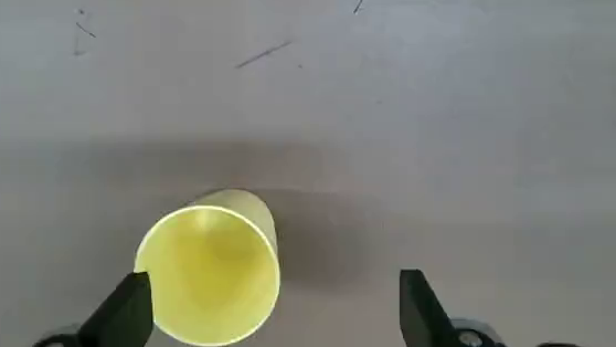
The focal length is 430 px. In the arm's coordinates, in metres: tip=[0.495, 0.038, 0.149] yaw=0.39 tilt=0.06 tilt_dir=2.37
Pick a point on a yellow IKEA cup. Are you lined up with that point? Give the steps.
Yellow IKEA cup: pixel (206, 254)
Going straight down, the gripper lands at: (296, 189)
Error right in the picture ≈ -0.061 m
Error up in the picture ≈ -0.041 m
Picture right, in the arm's axes = (cos(yaw), sin(yaw)) = (cos(0.39), sin(0.39)) = (0.925, 0.380)
Picture up, in the arm's axes = (-sin(yaw), cos(yaw)) = (-0.380, 0.925)
Move = error right × picture right + error up × picture up = -0.061 × (0.925, 0.380) + (-0.041) × (-0.380, 0.925) = (-0.041, -0.061) m
Target = tip + move = (0.495, 0.038) + (-0.041, -0.061) = (0.454, -0.023) m
Distance to move = √((-0.041)² + (-0.061)²) = 0.073 m
Lined up (within 0.02 m)? 0.073 ≥ 0.02, so no
